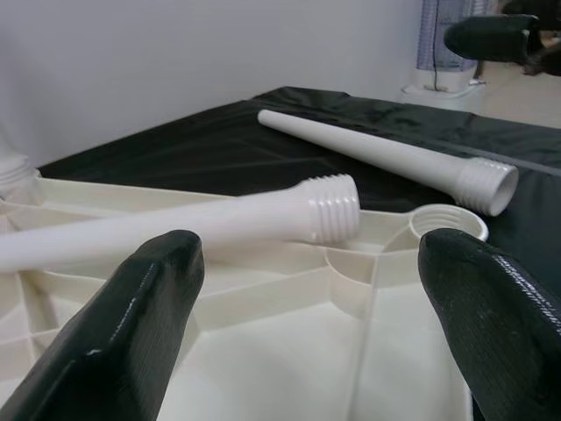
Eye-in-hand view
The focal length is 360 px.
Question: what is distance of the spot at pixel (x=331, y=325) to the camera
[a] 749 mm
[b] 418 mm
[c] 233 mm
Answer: [c]

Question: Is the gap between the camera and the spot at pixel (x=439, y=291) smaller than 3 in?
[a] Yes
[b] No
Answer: [b]

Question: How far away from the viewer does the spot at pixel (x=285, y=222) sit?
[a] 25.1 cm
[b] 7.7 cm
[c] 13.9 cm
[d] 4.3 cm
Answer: [a]

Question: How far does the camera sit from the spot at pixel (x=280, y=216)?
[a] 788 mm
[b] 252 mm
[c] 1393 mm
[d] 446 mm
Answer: [b]

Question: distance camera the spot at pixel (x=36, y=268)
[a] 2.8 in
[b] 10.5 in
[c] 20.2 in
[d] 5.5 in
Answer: [b]

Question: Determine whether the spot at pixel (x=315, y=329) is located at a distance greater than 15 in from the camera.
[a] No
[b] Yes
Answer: [a]

